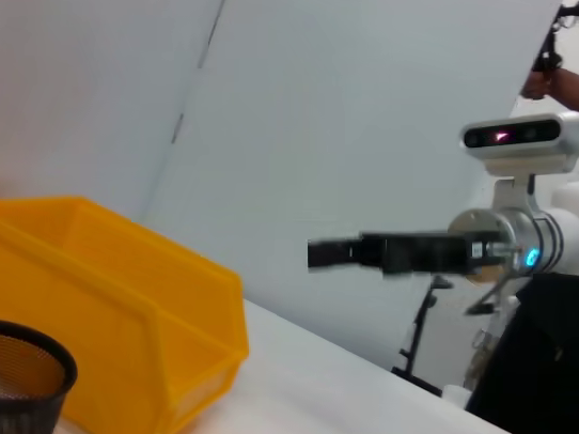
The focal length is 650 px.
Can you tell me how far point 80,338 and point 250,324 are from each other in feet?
1.173

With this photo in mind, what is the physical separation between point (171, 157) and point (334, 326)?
0.325 metres

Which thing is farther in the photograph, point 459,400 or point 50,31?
point 459,400

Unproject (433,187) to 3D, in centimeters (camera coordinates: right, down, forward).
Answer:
(18.6, -3.8, 84.9)

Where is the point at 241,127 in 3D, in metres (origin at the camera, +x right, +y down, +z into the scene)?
(-0.065, -0.122, 0.882)

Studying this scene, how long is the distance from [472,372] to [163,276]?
213.3 cm

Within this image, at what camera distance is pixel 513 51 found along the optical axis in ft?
2.680

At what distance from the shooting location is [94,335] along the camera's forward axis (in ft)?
1.507

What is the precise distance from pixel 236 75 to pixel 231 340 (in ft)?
1.417

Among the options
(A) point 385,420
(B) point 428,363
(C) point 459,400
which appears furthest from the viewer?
(B) point 428,363

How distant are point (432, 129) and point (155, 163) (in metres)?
0.370

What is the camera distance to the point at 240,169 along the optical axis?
2.917ft

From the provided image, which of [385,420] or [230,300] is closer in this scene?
[230,300]

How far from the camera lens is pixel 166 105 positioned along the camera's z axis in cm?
84.2

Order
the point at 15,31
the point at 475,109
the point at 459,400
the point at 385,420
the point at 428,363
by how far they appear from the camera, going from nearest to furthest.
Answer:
1. the point at 15,31
2. the point at 385,420
3. the point at 475,109
4. the point at 459,400
5. the point at 428,363

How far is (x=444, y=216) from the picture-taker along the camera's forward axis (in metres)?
0.851

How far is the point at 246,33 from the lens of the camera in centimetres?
86.7

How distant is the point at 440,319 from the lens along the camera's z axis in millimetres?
2691

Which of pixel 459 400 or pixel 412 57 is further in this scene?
pixel 459 400

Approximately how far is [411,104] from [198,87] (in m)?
0.287

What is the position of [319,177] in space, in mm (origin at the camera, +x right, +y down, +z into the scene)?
(41, -52, 871)

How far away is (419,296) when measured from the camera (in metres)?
0.870

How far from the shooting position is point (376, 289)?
2.877 feet
